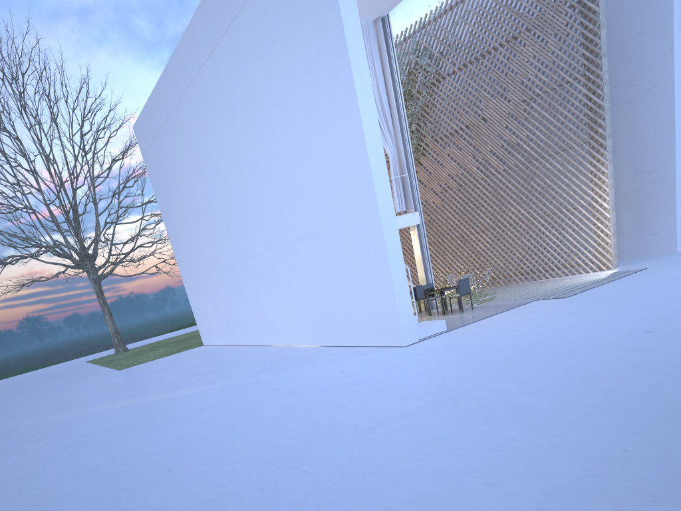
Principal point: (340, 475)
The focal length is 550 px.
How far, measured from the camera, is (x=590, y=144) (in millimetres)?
7417

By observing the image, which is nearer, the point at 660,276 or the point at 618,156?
the point at 660,276

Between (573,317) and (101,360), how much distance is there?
14.4m

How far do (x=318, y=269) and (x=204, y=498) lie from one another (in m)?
4.74

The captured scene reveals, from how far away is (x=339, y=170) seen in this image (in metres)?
5.78

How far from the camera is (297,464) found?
3.20 metres

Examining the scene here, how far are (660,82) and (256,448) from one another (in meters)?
7.85

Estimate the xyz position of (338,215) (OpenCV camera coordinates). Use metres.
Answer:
(-0.02, -2.90, 6.10)

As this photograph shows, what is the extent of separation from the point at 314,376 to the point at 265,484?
2860 millimetres

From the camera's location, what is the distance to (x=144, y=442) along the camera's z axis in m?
4.69

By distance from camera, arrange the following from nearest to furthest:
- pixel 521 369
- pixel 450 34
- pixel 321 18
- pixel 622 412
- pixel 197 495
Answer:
pixel 622 412 < pixel 197 495 < pixel 521 369 < pixel 321 18 < pixel 450 34

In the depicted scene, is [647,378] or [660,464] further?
[647,378]

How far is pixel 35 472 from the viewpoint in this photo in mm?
4624

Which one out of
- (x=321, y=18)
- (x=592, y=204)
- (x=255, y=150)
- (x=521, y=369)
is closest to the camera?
(x=521, y=369)

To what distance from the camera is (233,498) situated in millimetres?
2945

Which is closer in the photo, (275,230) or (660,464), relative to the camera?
(660,464)

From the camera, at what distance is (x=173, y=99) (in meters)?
8.69

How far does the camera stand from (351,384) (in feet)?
15.9

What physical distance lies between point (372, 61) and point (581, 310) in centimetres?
463

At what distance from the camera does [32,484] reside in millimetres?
4271

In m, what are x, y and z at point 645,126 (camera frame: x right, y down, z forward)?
(4.25, -4.87, 7.64)

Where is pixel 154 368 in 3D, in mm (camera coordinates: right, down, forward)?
(-3472, -1992, 10221)

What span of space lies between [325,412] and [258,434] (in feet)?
1.76
